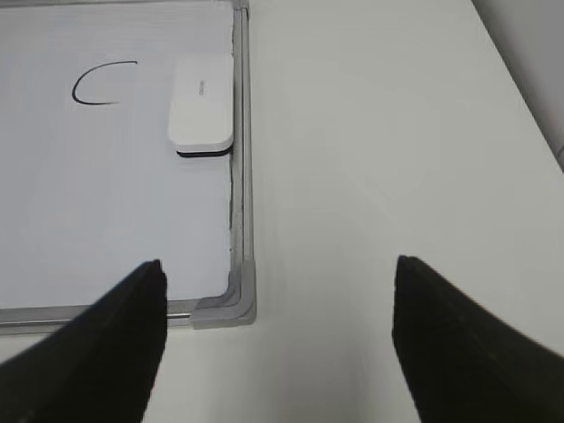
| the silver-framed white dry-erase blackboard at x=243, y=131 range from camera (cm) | 44.5 |
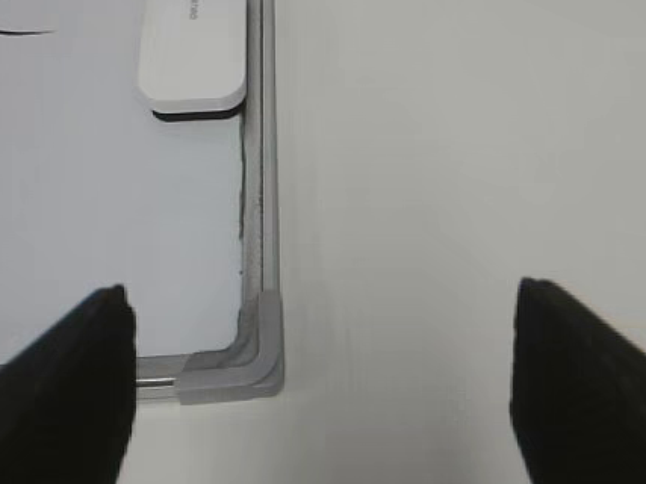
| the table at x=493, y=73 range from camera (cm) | 44.9 |
